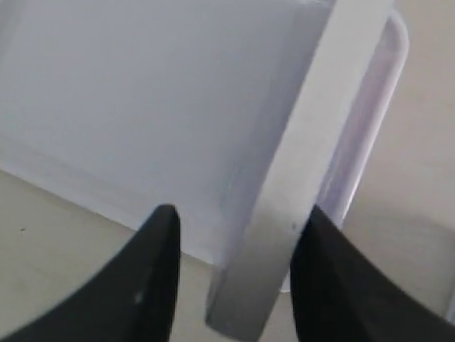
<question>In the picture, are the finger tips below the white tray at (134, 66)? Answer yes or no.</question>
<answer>Yes</answer>
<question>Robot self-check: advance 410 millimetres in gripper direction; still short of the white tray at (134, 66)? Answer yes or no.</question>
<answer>No</answer>
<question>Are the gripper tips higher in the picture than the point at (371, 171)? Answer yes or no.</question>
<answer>No</answer>
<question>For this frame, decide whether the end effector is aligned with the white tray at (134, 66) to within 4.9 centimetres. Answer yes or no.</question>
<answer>No</answer>
